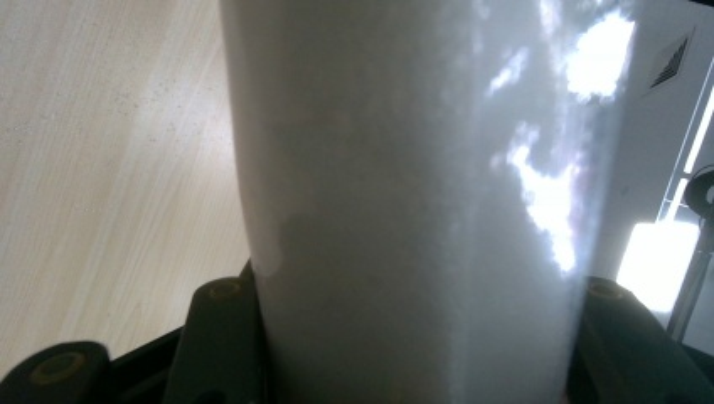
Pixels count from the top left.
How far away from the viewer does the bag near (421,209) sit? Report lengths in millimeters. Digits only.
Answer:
55
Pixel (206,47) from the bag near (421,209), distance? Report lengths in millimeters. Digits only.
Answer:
265
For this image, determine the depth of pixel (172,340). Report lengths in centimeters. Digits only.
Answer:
7.4
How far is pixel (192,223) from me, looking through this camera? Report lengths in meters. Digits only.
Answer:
0.327
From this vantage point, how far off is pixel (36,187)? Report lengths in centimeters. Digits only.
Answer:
17.4
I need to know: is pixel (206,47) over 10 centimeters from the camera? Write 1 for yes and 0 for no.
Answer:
1
